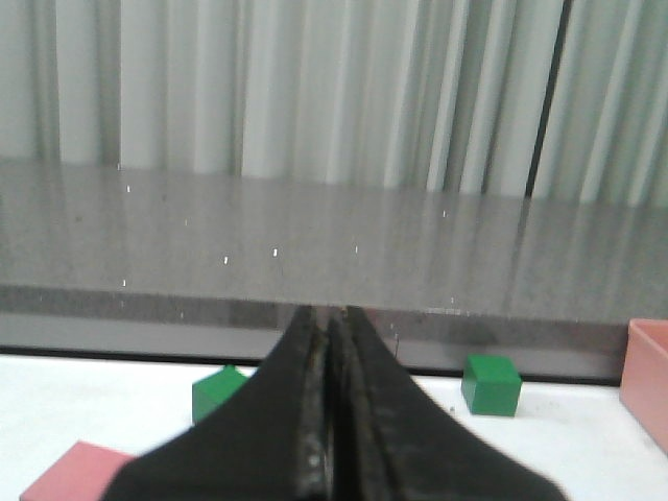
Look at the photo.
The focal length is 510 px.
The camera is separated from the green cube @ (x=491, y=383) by 55.1 centimeters.
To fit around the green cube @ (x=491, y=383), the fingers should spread 6.4 centimeters.
